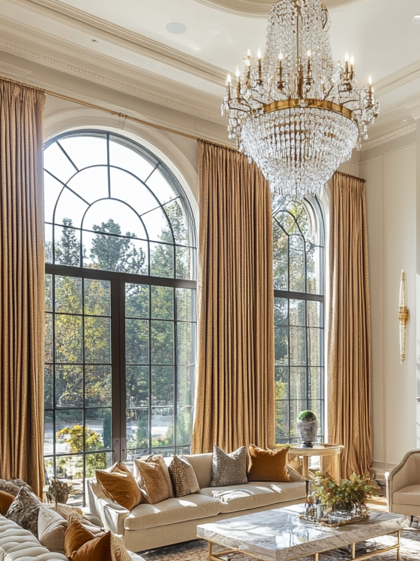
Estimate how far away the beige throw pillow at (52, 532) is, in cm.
326.8
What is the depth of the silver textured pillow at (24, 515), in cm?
374.6
